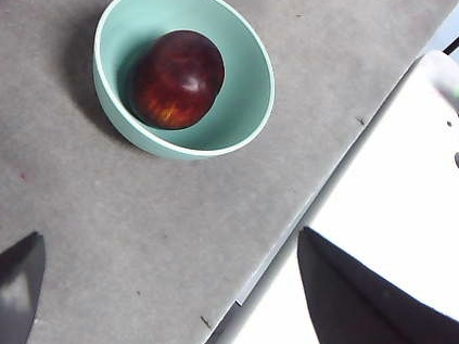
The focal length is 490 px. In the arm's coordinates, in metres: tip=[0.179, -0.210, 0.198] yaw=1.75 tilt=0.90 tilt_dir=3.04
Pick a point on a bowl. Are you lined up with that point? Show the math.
Bowl: at (147, 11)
Spot straight below the gripper: (67, 326)
Gap right in the picture ~ 0.028 m
Gap up in the picture ~ 0.195 m
Picture right, in the arm's axes = (cos(yaw), sin(yaw)) = (cos(1.75), sin(1.75)) = (-0.178, 0.984)
Picture up, in the arm's axes = (-sin(yaw), cos(yaw)) = (-0.984, -0.178)
Move = gap right * picture right + gap up * picture up = 0.028 * (-0.178, 0.984) + 0.195 * (-0.984, -0.178) = (-0.197, -0.007) m
New position = tip + move = (0.179, -0.210) + (-0.197, -0.007) = (-0.018, -0.217) m
Distance to move = sqrt((-0.197)**2 + (-0.007)**2) = 0.197 m
Lined up (within 0.02 m)? 0.197 >= 0.02, so no
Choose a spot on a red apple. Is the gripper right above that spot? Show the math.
Red apple: at (178, 76)
Spot straight below the gripper: (67, 326)
Gap right in the picture ~ 0.044 m
Gap up in the picture ~ 0.134 m
Picture right, in the arm's axes = (cos(yaw), sin(yaw)) = (cos(1.75), sin(1.75)) = (-0.178, 0.984)
Picture up, in the arm's axes = (-sin(yaw), cos(yaw)) = (-0.984, -0.178)
Move = gap right * picture right + gap up * picture up = 0.044 * (-0.178, 0.984) + 0.134 * (-0.984, -0.178) = (-0.140, 0.019) m
New position = tip + move = (0.179, -0.210) + (-0.140, 0.019) = (0.039, -0.191) m
Distance to move = sqrt((-0.140)**2 + 0.019**2) = 0.141 m
Lined up (within 0.02 m)? 0.141 >= 0.02, so no
